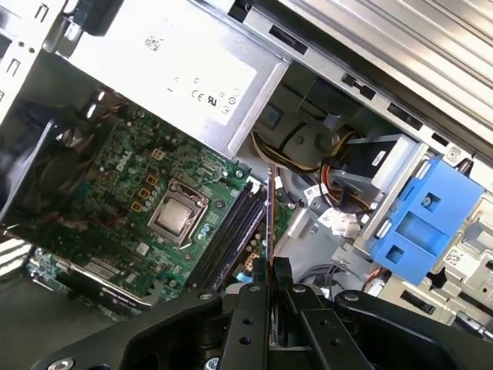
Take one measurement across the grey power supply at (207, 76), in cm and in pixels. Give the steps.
Real size: about 11.4 cm
Edges: (114, 20), (260, 109)
Size in the image = sqrt((260 - 114)^2 + (109 - 20)^2) = 171 px
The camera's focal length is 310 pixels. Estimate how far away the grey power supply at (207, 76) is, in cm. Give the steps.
Depth = focal length * real size / size in the image = 310 * 11.4 / 171 = 20.7 cm
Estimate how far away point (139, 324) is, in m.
0.092
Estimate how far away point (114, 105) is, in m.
0.313
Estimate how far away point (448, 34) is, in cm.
33.6
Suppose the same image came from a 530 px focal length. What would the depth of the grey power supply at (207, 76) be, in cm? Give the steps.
Depth = focal length * real size / size in the image = 530 * 11.4 / 171 = 35.3 cm
